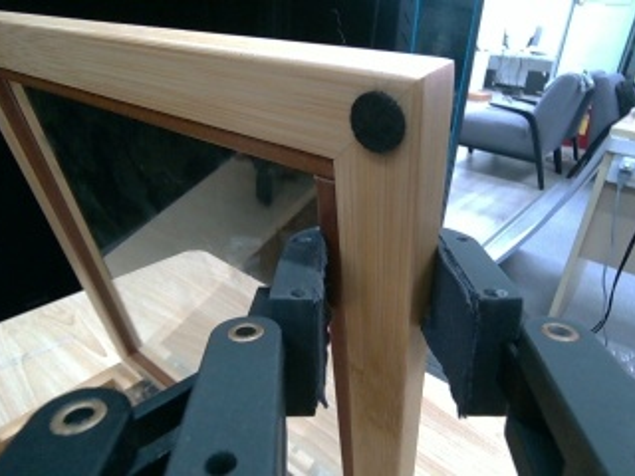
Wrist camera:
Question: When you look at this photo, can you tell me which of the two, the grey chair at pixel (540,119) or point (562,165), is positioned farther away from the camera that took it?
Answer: point (562,165)

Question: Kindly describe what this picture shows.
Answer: A dark two-fingered gripper is positioned around the edge of a light wooden frame with a transparent panel, above a pale wooden surface, with grey chairs visible in the room behind.

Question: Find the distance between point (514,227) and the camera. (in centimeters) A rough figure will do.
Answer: approximately 222 cm

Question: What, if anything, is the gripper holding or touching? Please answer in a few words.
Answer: The side of a wooden frame.

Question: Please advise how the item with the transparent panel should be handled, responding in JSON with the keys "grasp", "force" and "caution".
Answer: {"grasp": "Hold it by the solid wooden border rather than by the transparent panel.", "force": "Apply firm but moderate pressure so that it neither slips nor becomes marked.", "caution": "Move it slowly and avoid striking or pressing on the panel, which may crack or smudge."}

